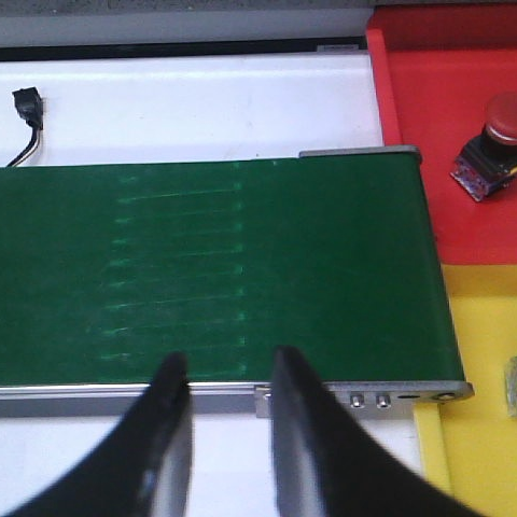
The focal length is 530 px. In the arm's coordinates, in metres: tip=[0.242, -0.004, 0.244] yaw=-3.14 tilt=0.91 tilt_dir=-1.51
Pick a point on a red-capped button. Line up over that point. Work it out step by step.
Red-capped button: at (516, 117)
Going straight down, the gripper lands at: (268, 491)
Error right in the image ≈ 0.170 m
Error up in the image ≈ 0.216 m
Image right, in the arm's axes = (cos(yaw), sin(yaw)) = (cos(-3.14), sin(-3.14)) = (-1.000, -0.002)
Image up, in the arm's axes = (-sin(yaw), cos(yaw)) = (0.002, -1.000)
Move = error right × image right + error up × image up = 0.170 × (-1.000, -0.002) + 0.216 × (0.002, -1.000) = (-0.170, -0.216) m
Target = tip + move = (0.242, -0.004) + (-0.170, -0.216) = (0.072, -0.220) m
Distance to move = √((-0.170)² + (-0.216)²) = 0.275 m
Lined up before the move (within 0.02 m)? 0.275 ≥ 0.02, so no
